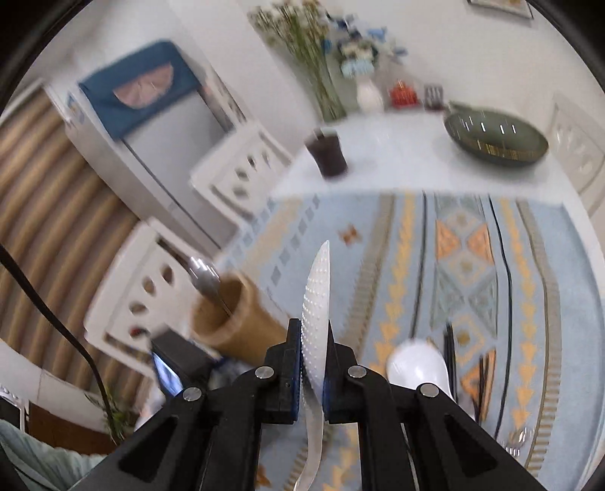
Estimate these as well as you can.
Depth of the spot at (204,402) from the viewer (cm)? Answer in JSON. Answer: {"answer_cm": 6.4}
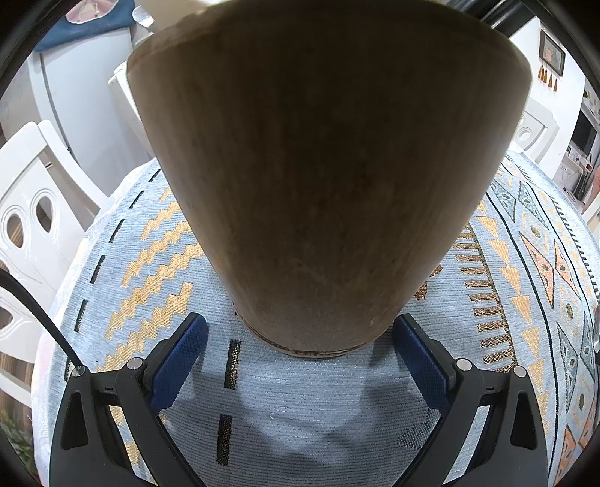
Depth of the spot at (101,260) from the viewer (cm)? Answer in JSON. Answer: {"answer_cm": 13.7}
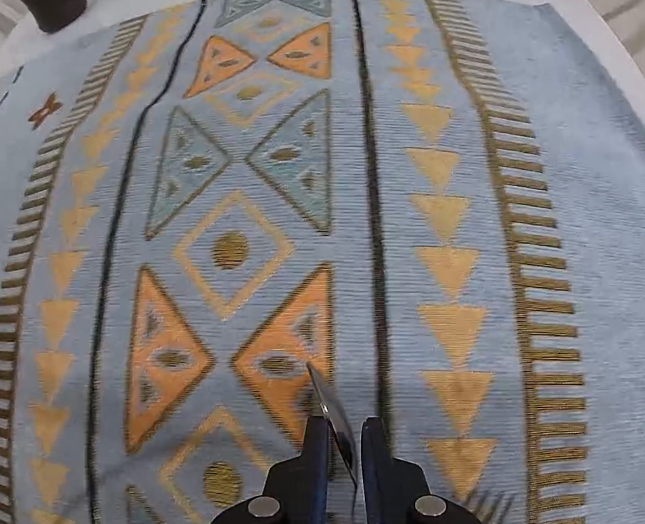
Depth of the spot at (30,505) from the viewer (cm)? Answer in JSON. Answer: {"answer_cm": 12.9}
